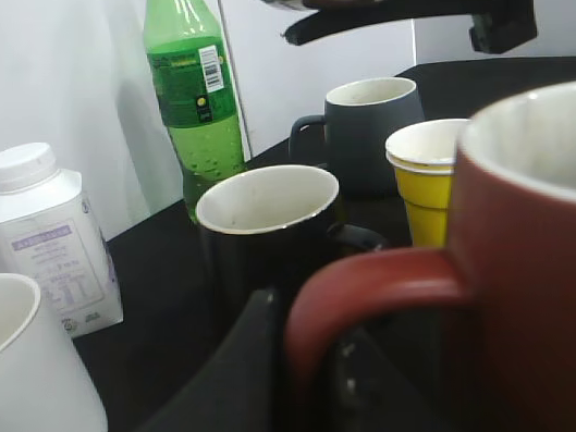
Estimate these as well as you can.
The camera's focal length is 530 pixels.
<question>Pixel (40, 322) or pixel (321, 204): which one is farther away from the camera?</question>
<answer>pixel (321, 204)</answer>
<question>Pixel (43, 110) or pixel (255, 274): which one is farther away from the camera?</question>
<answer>pixel (43, 110)</answer>
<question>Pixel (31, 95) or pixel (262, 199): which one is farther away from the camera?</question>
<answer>pixel (31, 95)</answer>
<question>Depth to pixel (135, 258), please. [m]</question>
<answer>0.428</answer>
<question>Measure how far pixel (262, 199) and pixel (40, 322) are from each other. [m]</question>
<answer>0.142</answer>
